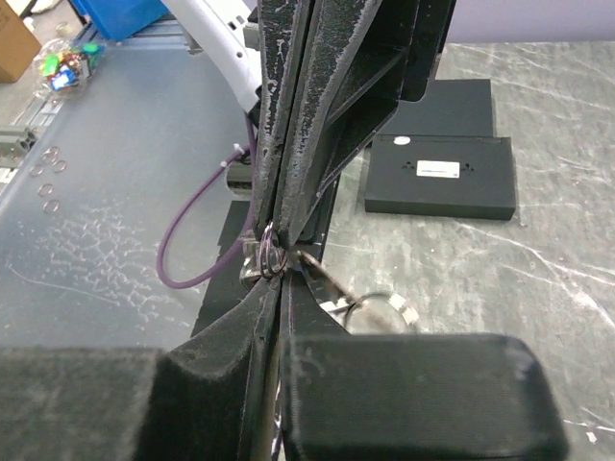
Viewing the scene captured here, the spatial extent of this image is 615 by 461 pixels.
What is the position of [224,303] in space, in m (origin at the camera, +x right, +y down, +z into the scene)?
(-0.091, 0.080, 0.455)

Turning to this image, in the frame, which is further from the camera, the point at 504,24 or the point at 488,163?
the point at 504,24

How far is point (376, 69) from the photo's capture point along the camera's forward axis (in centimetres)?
13.7

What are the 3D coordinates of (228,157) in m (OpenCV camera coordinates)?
(-0.109, -0.100, 0.571)

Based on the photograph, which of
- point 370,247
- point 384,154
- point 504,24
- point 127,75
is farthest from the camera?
point 127,75

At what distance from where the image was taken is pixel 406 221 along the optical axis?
476mm

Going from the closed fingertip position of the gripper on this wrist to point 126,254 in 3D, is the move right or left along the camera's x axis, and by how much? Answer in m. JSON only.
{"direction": "left", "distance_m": 0.218}

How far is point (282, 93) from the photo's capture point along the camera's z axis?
114 mm

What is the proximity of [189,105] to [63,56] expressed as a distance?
257 millimetres

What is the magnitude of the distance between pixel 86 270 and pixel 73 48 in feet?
1.459

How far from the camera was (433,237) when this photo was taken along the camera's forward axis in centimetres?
46.0

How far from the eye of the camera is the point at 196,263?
49.0 centimetres

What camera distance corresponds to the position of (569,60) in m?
0.564

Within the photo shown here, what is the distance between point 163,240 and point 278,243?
42.4cm

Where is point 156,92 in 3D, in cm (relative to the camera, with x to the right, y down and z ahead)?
(-24.8, -22.5, 67.4)

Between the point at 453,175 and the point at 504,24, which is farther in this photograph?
the point at 504,24

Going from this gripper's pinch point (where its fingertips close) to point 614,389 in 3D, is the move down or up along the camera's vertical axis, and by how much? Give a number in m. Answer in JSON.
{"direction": "down", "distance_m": 0.118}

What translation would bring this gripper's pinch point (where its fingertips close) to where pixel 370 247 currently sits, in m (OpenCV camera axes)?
(0.078, 0.001, 0.319)

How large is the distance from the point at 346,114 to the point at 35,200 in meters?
0.605

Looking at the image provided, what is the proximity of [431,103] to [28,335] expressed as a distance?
1.856 ft

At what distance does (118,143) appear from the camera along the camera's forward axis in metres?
0.626

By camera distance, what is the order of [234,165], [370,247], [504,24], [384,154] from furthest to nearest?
[504,24], [234,165], [384,154], [370,247]

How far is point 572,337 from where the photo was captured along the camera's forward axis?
0.385 meters

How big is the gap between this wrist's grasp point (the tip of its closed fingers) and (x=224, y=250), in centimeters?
35.5

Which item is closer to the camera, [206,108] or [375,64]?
[375,64]

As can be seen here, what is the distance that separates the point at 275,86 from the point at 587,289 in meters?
0.415

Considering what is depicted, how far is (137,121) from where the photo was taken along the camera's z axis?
0.644m
